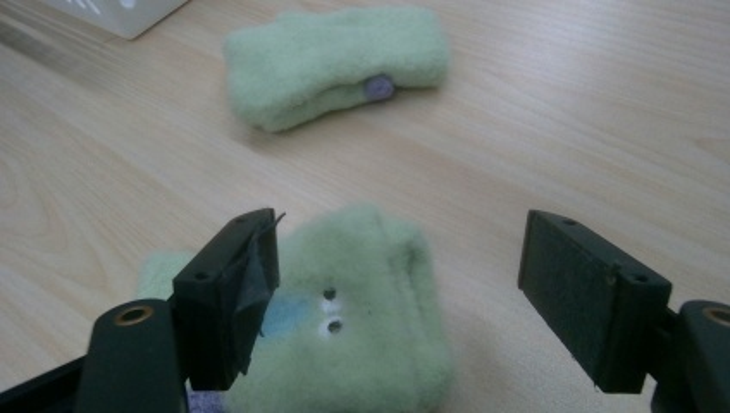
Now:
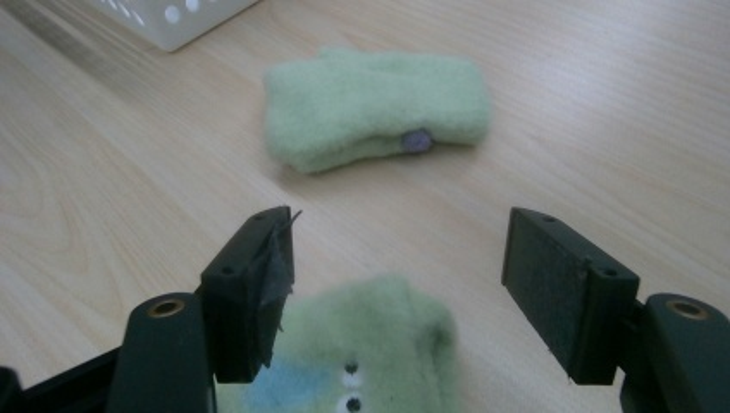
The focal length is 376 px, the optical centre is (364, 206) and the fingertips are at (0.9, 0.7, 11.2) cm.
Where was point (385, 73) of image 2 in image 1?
[342, 26]
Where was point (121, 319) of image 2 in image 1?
[105, 290]
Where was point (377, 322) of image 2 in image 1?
[349, 245]
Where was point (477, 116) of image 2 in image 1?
[435, 55]
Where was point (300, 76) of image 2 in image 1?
[257, 38]
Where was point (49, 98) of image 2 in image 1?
[13, 97]
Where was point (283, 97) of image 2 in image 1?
[242, 59]
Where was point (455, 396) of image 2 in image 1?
[434, 312]
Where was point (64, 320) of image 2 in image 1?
[49, 296]
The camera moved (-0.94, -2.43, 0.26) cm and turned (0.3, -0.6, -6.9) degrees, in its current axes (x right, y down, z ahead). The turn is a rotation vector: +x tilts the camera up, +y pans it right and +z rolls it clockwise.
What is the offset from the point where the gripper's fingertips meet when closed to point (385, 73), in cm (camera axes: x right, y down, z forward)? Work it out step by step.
Match in image 1: (342, 26)
Lens distortion: small
Without the rotation = (342, 26) rotated by (-0.3, 0.6, 6.9) degrees = (368, 27)
Parallax in y = 27 - 73 = -46 px
Pixels from centre = 27 - 206 = -179 px
Depth = (focal length * move down - pixels from centre * move ahead) / parallax = (376 * (-2.43) - (-179) * 0.26) / (-46) = (-913.68 - (-46.54)) / (-46) = -867.14 / (-46) = 18.9 cm
Right of the camera = (x - centre x) * depth / focal length = (385 - 364) * 18.9 / 376 = 1.1 cm
Down from the camera = (y - centre y) * depth / focal length = (73 - 206) * 18.9 / 376 = -6.7 cm
From the fingertips = (right, down, depth) - fingertips = (1.1, -6.7, 18.9) - (0.9, 0.7, 11.2) = (0.2, -7.4, 7.7) cm
If I closed now, would that point be between the fingertips? no
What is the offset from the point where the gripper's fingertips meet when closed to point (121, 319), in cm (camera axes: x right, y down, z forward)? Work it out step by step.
Match in image 1: (105, 290)
Lens distortion: small
Without the rotation = (105, 290) rotated by (-0.3, 0.6, 6.9) degrees = (102, 260)
Parallax in y = 260 - 319 = -59 px
Pixels from centre = 260 - 206 = 54 px
Depth = (focal length * move down - pixels from centre * move ahead) / parallax = (376 * (-2.43) - 54 * 0.26) / (-59) = (-913.68 - 14.04) / (-59) = -927.72 / (-59) = 15.7 cm
Right of the camera ~ -10.3 cm
Down from the camera ~ 4.8 cm
From the fingertips = (right, down, depth) - fingertips = (-10.3, 4.8, 15.7) - (0.9, 0.7, 11.2) = (-11.2, 4.1, 4.5) cm
If I closed now, would that point be between the fingertips? no
